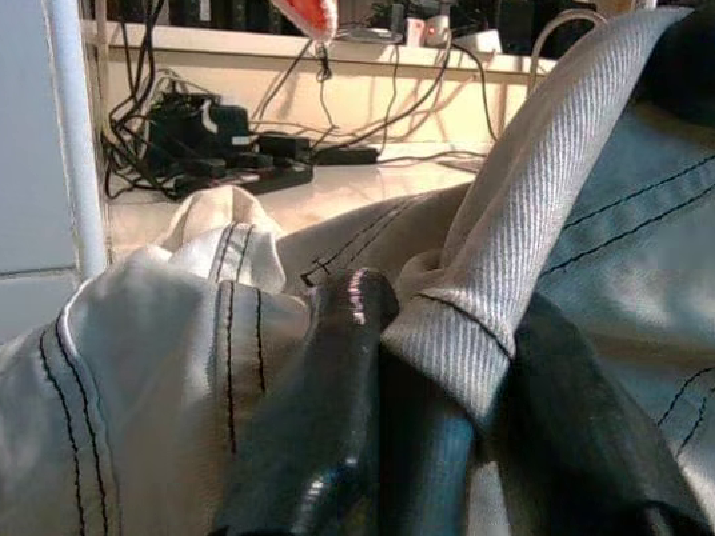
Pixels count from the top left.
The distance between the lens and the spot at (47,338) is 5.0 inches.
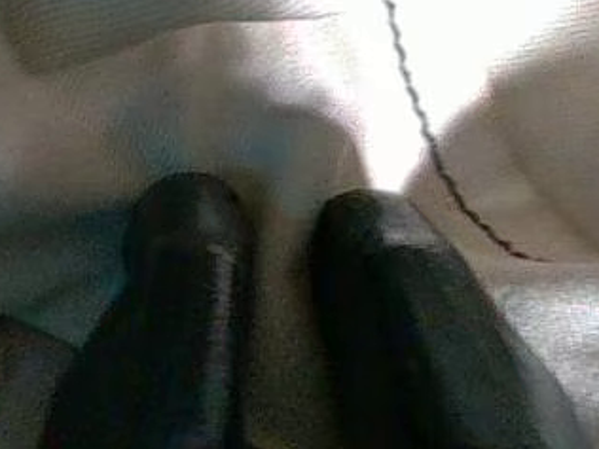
The distance between the lens and the spot at (592,364) is 3.3 inches.
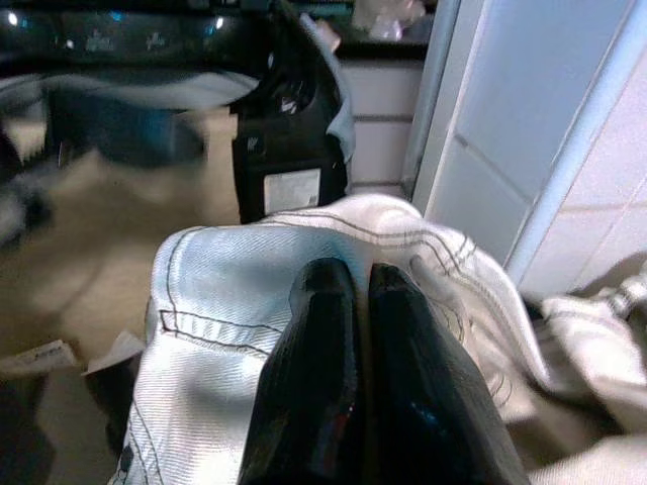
The distance between the lens and the spot at (447,22) is 13.8 inches.
